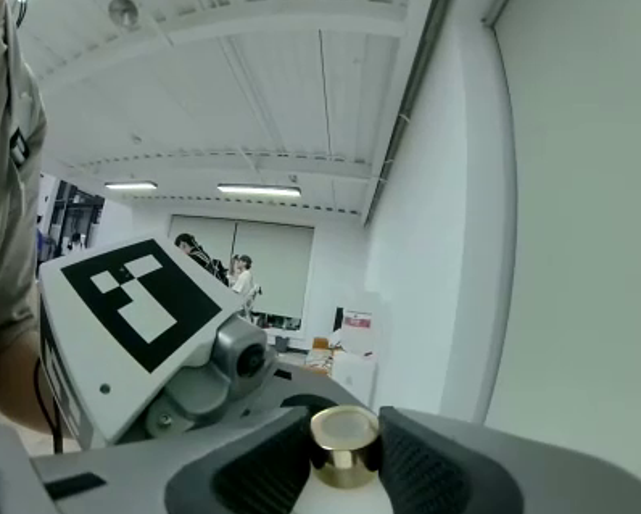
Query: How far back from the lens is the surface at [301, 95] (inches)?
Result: 78.2 inches
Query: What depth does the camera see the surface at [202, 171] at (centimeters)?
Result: 339.1 centimeters
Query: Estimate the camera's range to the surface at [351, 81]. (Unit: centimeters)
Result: 173.2 centimeters
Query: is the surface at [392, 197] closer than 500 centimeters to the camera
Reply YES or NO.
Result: YES
